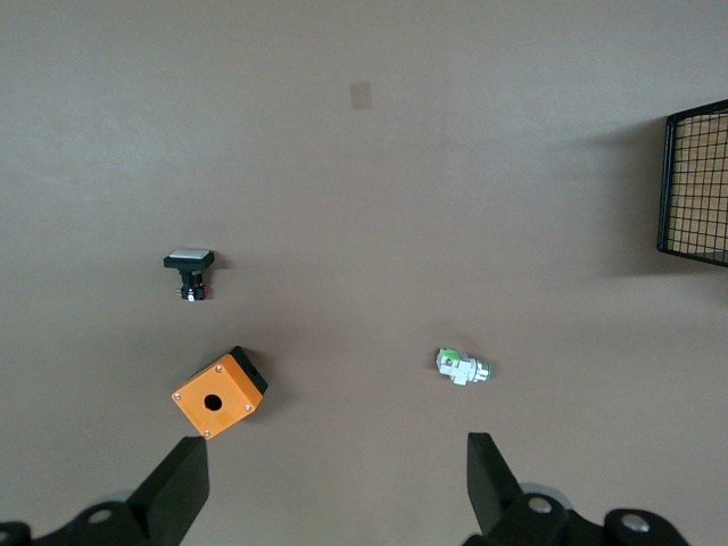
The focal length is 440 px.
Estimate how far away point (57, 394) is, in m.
0.60
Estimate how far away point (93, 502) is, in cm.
63.6
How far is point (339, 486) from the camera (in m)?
0.62
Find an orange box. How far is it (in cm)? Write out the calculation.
Location: (221, 395)
Endpoints: (189, 419), (256, 370)
Span in the image = √((256 - 189)² + (419 - 370)²) = 83 px
Actual span ≈ 9.7 cm
Depth = focal length × actual span / span in the image = 440 × 9.7 / 83 = 51.4 cm
